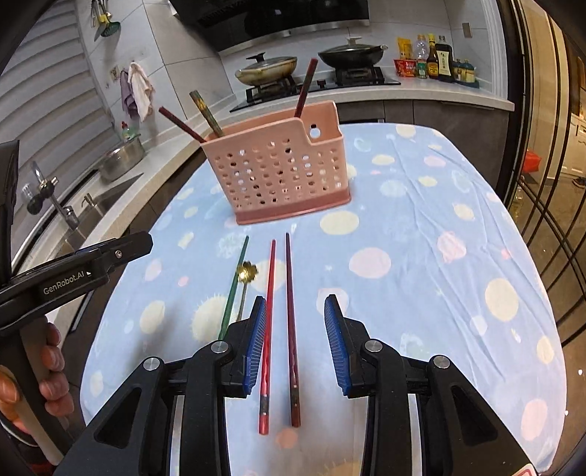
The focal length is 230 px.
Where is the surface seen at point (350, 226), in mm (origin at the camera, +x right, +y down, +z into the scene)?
(78, -15, 303)

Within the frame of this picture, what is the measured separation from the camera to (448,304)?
191mm

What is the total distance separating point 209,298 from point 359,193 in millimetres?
270

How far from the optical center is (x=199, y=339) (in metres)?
0.23

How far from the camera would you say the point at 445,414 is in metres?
0.04

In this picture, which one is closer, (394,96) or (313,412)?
(313,412)

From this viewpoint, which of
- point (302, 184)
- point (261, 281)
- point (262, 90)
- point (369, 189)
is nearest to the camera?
point (261, 281)

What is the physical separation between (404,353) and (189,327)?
24.2 cm

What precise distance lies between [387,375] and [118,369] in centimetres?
34.7

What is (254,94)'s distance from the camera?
0.99 meters

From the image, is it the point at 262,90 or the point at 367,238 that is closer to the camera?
the point at 367,238

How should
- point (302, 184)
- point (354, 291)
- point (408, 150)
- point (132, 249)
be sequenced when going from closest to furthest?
point (132, 249) → point (354, 291) → point (302, 184) → point (408, 150)

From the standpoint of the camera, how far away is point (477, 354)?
0.14 meters

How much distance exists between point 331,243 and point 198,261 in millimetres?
197

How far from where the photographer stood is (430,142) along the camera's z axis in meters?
0.43

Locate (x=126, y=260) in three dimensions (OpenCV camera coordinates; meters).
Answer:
(-0.114, 0.014, 0.127)

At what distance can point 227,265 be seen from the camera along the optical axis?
1.006 feet

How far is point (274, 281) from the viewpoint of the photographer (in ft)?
0.88

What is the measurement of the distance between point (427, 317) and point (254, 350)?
187 millimetres

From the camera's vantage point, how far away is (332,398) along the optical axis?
0.16 metres

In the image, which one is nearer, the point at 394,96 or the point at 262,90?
the point at 394,96

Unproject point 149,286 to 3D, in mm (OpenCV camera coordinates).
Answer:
(-234, 76, 316)

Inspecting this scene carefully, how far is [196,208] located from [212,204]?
4.1 cm
